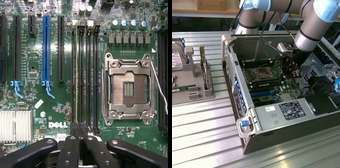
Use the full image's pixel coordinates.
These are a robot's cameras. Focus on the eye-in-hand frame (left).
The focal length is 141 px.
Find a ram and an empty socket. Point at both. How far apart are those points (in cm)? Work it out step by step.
Ram: at (76, 71), depth ≈ 19.7 cm
Empty socket: at (128, 89), depth ≈ 19.8 cm
Difference across the image ≈ 7.8 cm
Depth difference = 19.8 - 19.7 = 0.1 cm
Total distance = sqrt(difference across the image^2 + depth difference^2) = sqrt(7.8^2 + 0.1^2) = 7.8 cm
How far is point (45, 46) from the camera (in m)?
0.191
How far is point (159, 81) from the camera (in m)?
0.198
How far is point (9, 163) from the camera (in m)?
0.076
